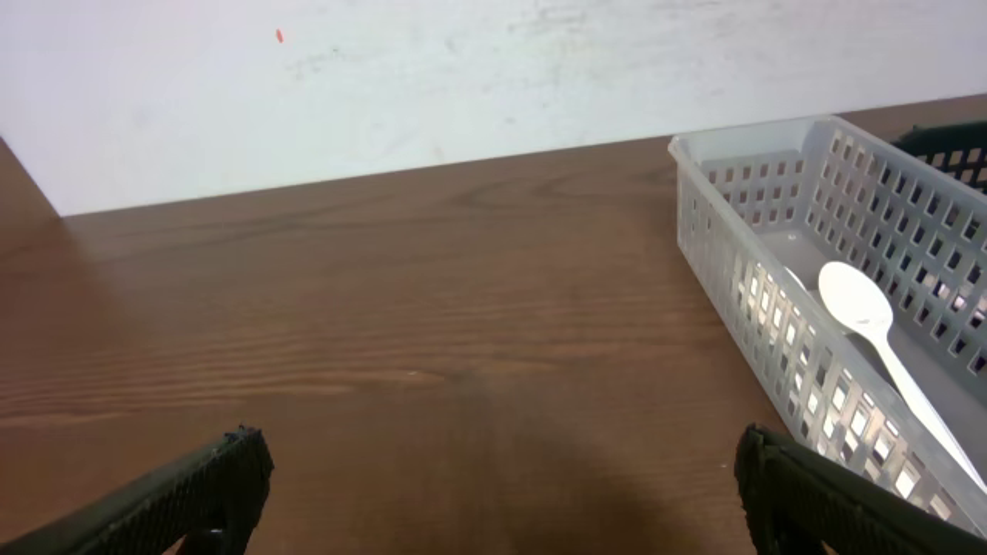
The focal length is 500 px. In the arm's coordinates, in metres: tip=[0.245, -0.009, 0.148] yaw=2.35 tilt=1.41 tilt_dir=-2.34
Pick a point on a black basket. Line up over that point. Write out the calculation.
Black basket: at (947, 147)
Going straight down, the gripper lands: below the image
Gap right in the image ≈ 0.302 m
Gap up in the image ≈ 0.273 m
Image right, in the arm's axes = (cos(yaw), sin(yaw)) = (cos(2.35), sin(2.35)) = (-0.703, 0.711)
Image up, in the arm's axes = (-sin(yaw), cos(yaw)) = (-0.711, -0.703)
Move = gap right * image right + gap up * image up = 0.302 * (-0.703, 0.711) + 0.273 * (-0.711, -0.703) = (-0.406, 0.023) m
New position = tip + move = (0.245, -0.009) + (-0.406, 0.023) = (-0.161, 0.014) m
Distance to move = sqrt((-0.406)^2 + 0.023^2) = 0.407 m
Lined up before moving (within 0.02 m)? 0.407 >= 0.02, so no
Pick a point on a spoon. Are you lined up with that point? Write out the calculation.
Spoon: at (855, 299)
Going straight down, the gripper lands: below the image
Gap right in the image ≈ 0.215 m
Gap up in the image ≈ 0.194 m
Image right, in the arm's axes = (cos(yaw), sin(yaw)) = (cos(2.35), sin(2.35)) = (-0.703, 0.711)
Image up, in the arm's axes = (-sin(yaw), cos(yaw)) = (-0.711, -0.703)
Move = gap right * image right + gap up * image up = 0.215 * (-0.703, 0.711) + 0.194 * (-0.711, -0.703) = (-0.289, 0.016) m
New position = tip + move = (0.245, -0.009) + (-0.289, 0.016) = (-0.044, 0.007) m
Distance to move = sqrt((-0.289)^2 + 0.016^2) = 0.289 m
Lined up (within 0.02 m)? 0.289 >= 0.02, so no
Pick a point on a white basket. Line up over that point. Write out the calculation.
White basket: at (804, 195)
Going straight down, the gripper lands: below the image
Gap right in the image ≈ 0.229 m
Gap up in the image ≈ 0.300 m
Image right, in the arm's axes = (cos(yaw), sin(yaw)) = (cos(2.35), sin(2.35)) = (-0.703, 0.711)
Image up, in the arm's axes = (-sin(yaw), cos(yaw)) = (-0.711, -0.703)
Move = gap right * image right + gap up * image up = 0.229 * (-0.703, 0.711) + 0.300 * (-0.711, -0.703) = (-0.374, -0.048) m
New position = tip + move = (0.245, -0.009) + (-0.374, -0.048) = (-0.129, -0.057) m
Distance to move = sqrt((-0.374)^2 + (-0.048)^2) = 0.377 m
Lined up before moving (within 0.02 m)? 0.377 >= 0.02, so no
